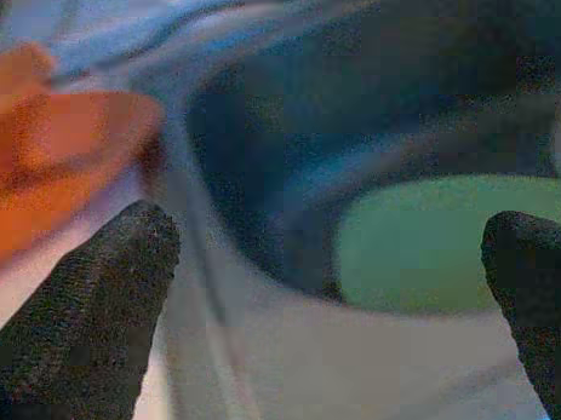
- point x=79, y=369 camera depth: 2.5 inches
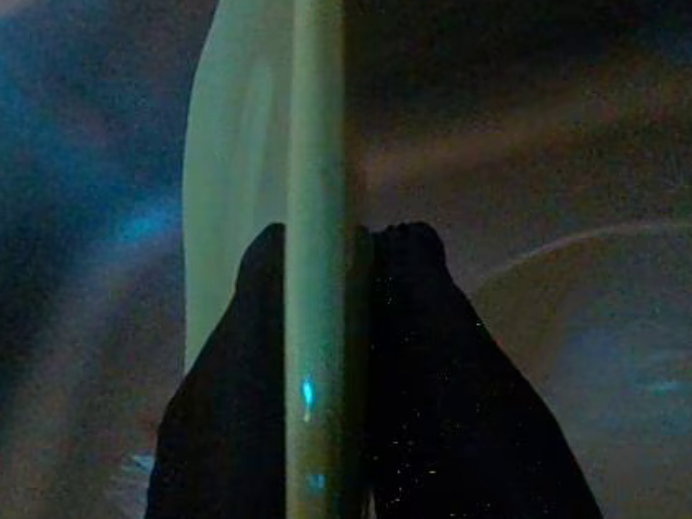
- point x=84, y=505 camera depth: 13.2 inches
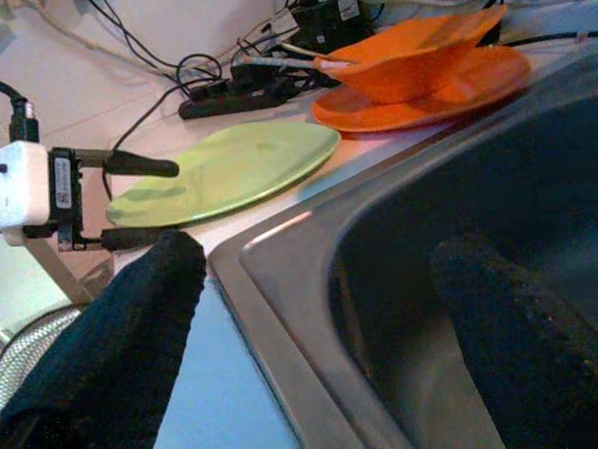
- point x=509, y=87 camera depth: 12.7 inches
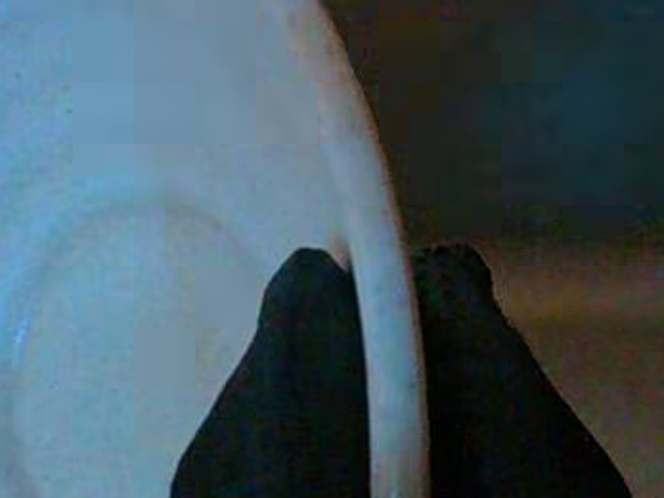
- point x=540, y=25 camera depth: 11.6 inches
